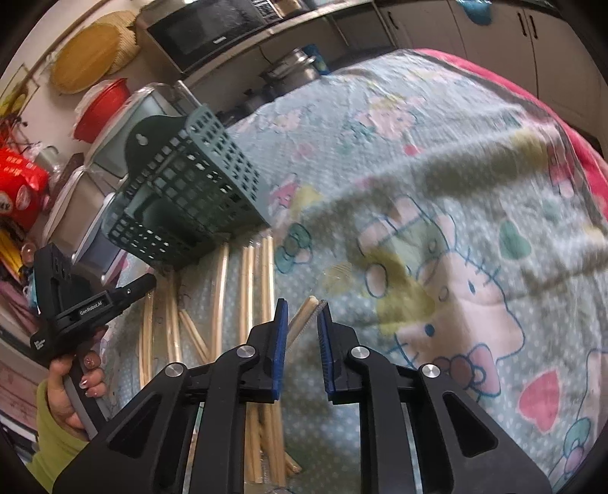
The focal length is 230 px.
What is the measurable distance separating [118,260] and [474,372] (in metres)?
0.97

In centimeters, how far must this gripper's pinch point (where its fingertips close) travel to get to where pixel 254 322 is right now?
5.0

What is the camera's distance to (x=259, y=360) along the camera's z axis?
7.5cm

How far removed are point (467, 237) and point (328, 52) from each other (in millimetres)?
1559

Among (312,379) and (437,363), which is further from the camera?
(312,379)

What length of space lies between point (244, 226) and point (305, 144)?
0.13 meters

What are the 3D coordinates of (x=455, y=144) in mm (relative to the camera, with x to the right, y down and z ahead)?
(119, -82, 139)

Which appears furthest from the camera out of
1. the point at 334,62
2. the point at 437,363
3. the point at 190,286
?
the point at 334,62

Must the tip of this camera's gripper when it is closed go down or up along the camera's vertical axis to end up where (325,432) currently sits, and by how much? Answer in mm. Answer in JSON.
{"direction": "down", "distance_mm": 61}

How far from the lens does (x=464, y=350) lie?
3.25 inches

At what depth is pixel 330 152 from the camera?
232mm

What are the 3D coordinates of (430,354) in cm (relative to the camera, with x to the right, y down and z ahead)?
(6.5, 5.2, 9.6)

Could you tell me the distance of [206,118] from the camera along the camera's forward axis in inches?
6.88

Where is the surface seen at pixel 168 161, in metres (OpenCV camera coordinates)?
(-0.107, -0.071, 0.156)

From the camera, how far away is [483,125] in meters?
0.14

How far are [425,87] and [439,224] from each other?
0.24 m

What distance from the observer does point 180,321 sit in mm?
210

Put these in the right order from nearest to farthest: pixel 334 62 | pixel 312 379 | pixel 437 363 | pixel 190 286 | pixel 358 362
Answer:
pixel 358 362 < pixel 437 363 < pixel 312 379 < pixel 190 286 < pixel 334 62

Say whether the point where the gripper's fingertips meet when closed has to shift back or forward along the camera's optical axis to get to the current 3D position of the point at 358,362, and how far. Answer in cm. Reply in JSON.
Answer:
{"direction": "back", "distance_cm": 5.9}

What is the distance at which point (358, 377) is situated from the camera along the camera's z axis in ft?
0.22

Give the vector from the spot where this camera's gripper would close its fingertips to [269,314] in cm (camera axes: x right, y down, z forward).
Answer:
(-2.3, 0.7, 2.4)

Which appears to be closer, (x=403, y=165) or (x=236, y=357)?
(x=236, y=357)

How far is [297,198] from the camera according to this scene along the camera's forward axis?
21.1 cm

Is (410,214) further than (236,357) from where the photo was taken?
Yes

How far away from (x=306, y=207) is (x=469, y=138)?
6.36 inches

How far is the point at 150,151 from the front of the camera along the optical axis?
0.21 meters

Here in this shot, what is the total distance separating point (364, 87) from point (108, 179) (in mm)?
828
